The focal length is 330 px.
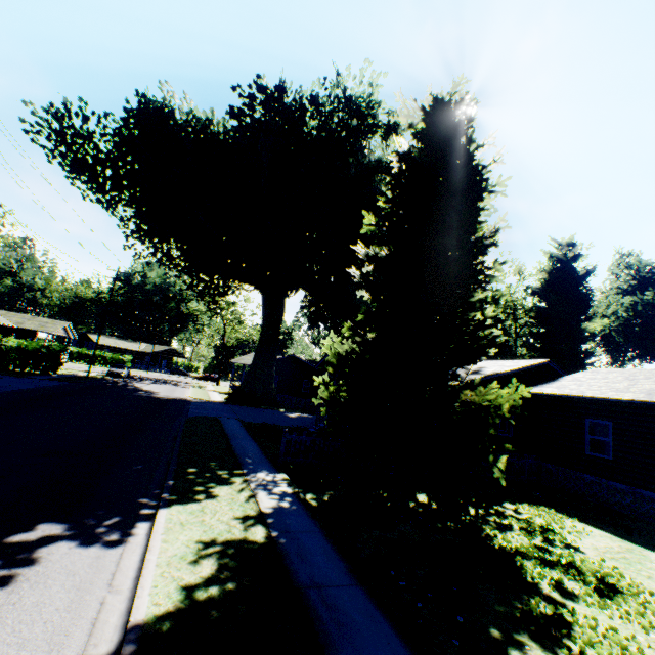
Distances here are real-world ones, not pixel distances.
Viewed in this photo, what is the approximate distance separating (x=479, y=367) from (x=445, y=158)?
14684mm

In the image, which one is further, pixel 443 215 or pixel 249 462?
pixel 249 462

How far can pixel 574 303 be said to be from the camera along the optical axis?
1468 inches

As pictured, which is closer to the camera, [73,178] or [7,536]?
[7,536]

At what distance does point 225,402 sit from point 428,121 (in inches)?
1097

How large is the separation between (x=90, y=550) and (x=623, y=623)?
880 cm

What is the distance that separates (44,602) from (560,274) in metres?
46.6

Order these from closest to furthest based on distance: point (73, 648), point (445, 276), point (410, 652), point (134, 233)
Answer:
point (73, 648)
point (410, 652)
point (445, 276)
point (134, 233)

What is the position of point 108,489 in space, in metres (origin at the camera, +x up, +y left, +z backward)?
(-3.69, 4.97, -7.45)

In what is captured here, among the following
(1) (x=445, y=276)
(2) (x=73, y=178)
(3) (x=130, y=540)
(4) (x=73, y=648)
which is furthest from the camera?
(2) (x=73, y=178)

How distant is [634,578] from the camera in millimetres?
7293

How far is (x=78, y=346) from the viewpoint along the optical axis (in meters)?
76.0

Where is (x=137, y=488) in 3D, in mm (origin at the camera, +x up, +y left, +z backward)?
(-3832, 4513, -7785)

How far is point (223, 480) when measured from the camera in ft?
29.5

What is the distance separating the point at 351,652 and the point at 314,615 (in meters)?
0.68

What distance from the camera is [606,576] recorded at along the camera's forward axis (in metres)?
7.02

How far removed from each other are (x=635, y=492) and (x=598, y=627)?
1149cm

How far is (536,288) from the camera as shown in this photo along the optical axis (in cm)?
3997

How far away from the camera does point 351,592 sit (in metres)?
4.95

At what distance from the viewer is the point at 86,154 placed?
94.9ft

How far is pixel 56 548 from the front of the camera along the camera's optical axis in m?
5.02

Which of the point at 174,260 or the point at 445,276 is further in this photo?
the point at 174,260

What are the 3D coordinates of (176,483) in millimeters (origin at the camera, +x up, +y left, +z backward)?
(-3906, 3778, -8195)
